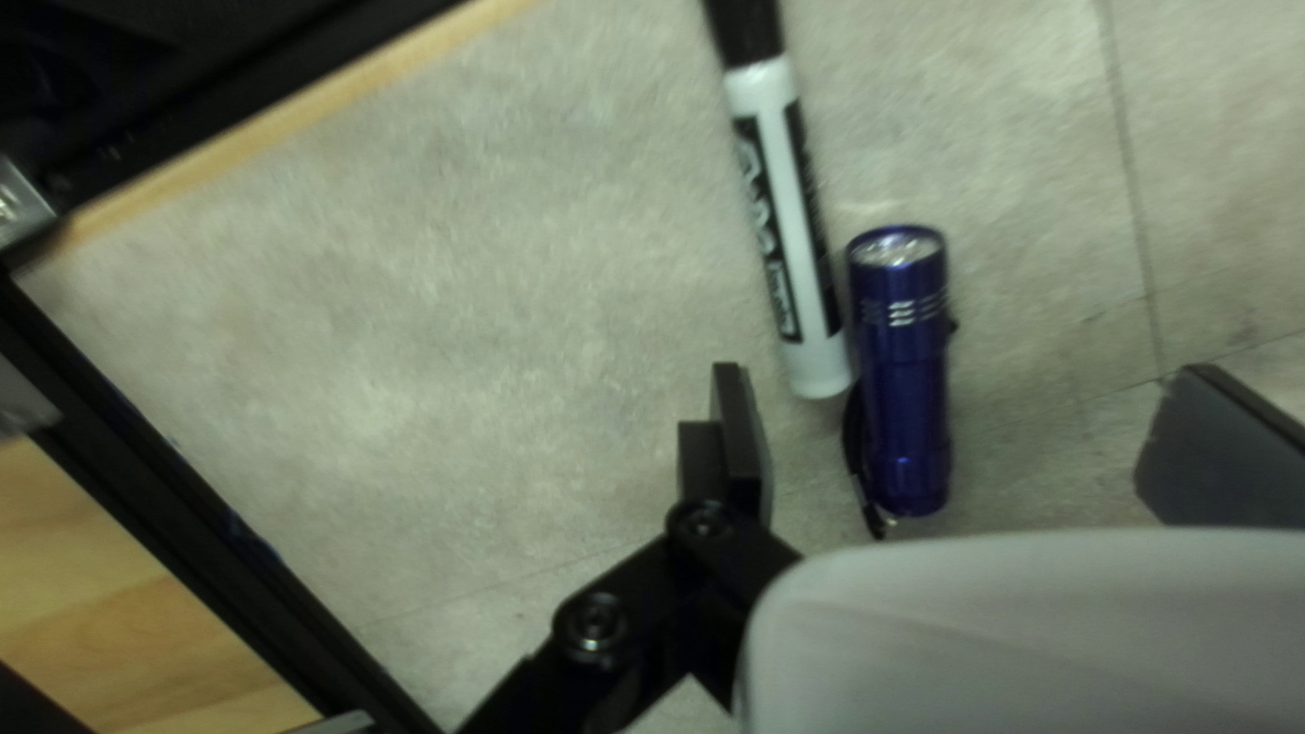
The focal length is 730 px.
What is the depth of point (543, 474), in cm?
24.9
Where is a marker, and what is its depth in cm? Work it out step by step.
Pixel: (768, 128)
Edges: (750, 202), (814, 188)
Size in pixels = sqrt((814 - 750)**2 + (202 - 188)**2) = 66 px
True size ~ 1.6 cm
Depth = focal length * true size / size in pixels = 730 * 1.6 / 66 = 17.7 cm
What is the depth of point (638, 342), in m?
0.222
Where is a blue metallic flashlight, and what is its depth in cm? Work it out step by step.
Pixel: (894, 253)
Edges: (862, 374), (945, 368)
Size in pixels = sqrt((945 - 862)**2 + (374 - 368)**2) = 83 px
True size ~ 2.2 cm
Depth = focal length * true size / size in pixels = 730 * 2.2 / 83 = 19.3 cm
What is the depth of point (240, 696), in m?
0.318
